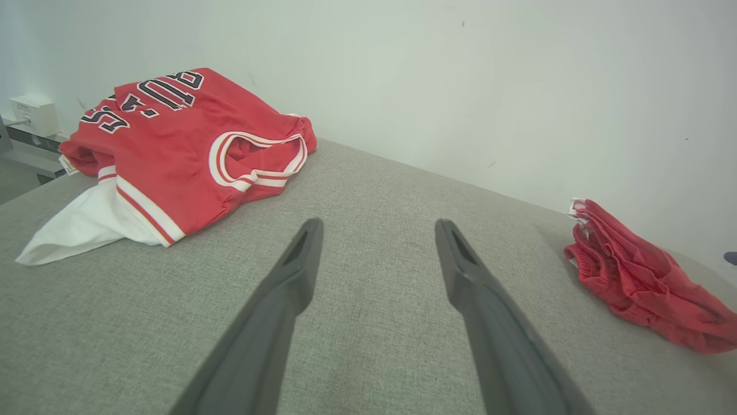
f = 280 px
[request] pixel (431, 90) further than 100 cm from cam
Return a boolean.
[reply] False
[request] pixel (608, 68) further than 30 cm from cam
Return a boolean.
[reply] True
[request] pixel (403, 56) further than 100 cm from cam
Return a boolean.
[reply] False
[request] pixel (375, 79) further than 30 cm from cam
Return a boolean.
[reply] True
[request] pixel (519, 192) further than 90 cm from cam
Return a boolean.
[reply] False
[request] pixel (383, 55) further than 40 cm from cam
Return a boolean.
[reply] True
